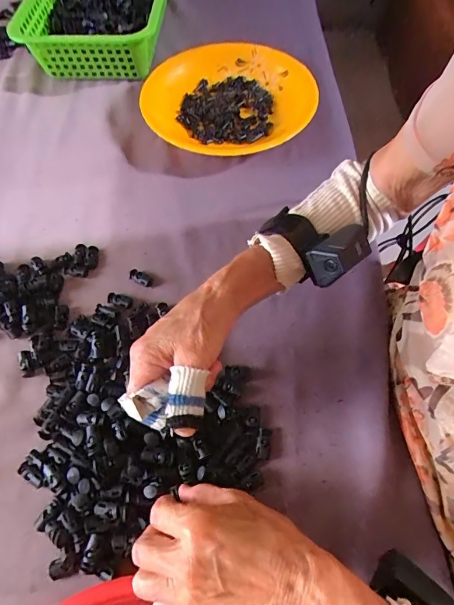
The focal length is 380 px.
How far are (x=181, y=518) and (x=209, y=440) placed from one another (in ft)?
0.312

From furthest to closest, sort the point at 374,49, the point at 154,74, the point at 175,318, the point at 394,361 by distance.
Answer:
1. the point at 374,49
2. the point at 154,74
3. the point at 394,361
4. the point at 175,318

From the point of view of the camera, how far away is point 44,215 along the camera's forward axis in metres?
0.484

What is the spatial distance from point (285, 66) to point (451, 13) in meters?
0.950

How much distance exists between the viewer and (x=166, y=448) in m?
0.322

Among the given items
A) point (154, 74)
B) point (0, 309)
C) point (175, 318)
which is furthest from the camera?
point (154, 74)

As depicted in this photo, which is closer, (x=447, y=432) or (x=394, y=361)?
(x=447, y=432)

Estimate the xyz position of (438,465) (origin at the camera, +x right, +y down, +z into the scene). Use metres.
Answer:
(0.170, 0.131, 0.301)

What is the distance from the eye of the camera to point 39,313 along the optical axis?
407mm

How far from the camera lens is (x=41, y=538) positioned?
31.5 cm

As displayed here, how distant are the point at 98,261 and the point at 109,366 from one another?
143 millimetres

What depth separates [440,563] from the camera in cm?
29.7

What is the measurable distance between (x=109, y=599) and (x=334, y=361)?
0.273 metres

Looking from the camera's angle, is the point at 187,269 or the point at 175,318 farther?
the point at 187,269

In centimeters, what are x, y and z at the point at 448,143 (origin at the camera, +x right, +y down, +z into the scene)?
(15.7, -11.3, 26.6)

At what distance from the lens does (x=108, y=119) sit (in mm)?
563

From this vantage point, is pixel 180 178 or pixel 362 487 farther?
pixel 180 178

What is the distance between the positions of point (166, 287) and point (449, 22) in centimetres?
138.4

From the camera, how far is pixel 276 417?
1.171ft

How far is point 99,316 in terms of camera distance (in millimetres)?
401

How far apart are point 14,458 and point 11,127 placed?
1.614 feet

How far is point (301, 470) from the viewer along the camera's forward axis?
1.102ft

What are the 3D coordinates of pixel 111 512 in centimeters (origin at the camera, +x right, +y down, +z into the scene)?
(-9.2, 16.7, 29.8)
